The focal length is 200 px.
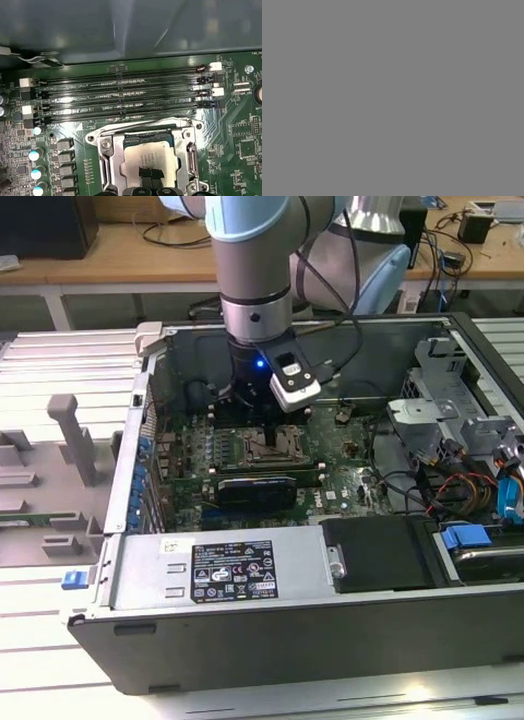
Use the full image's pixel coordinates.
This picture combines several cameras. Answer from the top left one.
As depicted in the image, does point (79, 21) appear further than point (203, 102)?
No

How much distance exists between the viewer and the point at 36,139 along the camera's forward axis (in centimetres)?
16.8

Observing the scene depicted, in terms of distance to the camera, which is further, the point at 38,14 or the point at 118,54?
the point at 118,54

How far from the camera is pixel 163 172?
16.6cm

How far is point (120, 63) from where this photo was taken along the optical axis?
0.17 m

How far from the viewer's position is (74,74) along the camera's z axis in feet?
0.56

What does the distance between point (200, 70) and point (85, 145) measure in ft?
0.38

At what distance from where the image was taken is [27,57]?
0.14 meters

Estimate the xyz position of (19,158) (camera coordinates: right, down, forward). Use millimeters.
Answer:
(-93, 51, 167)

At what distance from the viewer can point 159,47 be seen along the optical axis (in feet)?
0.47

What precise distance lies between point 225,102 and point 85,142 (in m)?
0.13

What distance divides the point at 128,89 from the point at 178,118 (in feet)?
0.17

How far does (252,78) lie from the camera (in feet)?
0.59

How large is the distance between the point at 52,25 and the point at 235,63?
156mm

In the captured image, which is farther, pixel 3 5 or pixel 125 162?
pixel 125 162

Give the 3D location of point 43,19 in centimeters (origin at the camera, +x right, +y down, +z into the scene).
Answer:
(-3.9, -3.5, 9.0)

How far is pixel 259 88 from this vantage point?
0.17 meters
